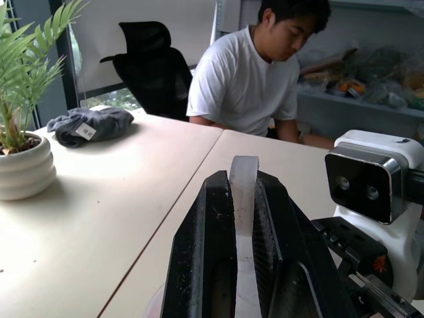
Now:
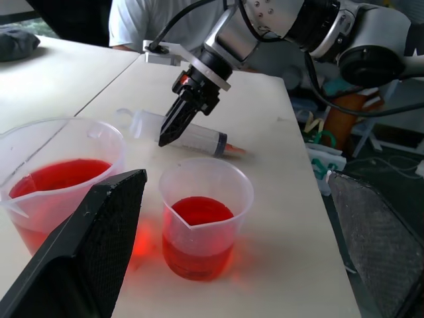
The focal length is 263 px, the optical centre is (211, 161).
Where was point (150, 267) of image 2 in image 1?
out of view
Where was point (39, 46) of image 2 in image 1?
[132, 122]
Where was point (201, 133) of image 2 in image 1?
hidden
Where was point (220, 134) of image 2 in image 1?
hidden
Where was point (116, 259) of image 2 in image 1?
on the gripper
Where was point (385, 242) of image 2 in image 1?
on the gripper
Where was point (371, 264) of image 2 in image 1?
on the gripper
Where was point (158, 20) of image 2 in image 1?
[234, 92]
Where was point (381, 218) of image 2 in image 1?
on the gripper
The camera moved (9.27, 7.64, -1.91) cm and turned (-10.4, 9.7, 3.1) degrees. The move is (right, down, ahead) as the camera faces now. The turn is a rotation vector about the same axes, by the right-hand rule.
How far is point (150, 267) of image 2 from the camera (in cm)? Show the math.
In image 1: out of view, so can't triangulate
Depth ≈ 24.0 cm
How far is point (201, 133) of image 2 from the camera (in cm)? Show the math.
In image 1: hidden, so can't triangulate
Depth ≈ 36.9 cm
